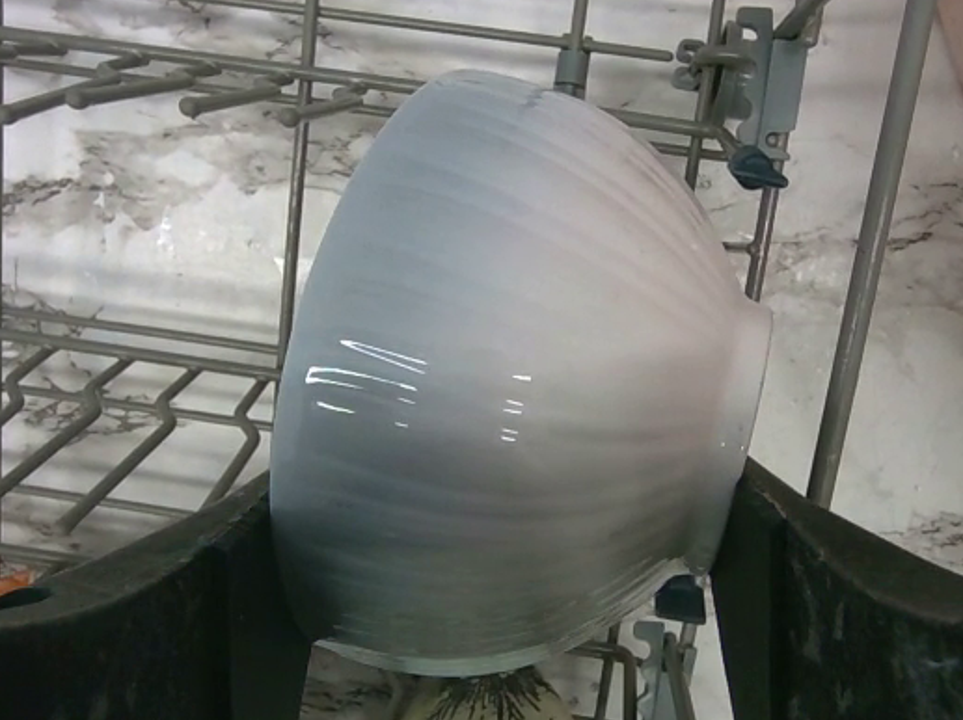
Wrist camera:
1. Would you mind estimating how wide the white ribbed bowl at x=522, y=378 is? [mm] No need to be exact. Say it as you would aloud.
seventy-two millimetres
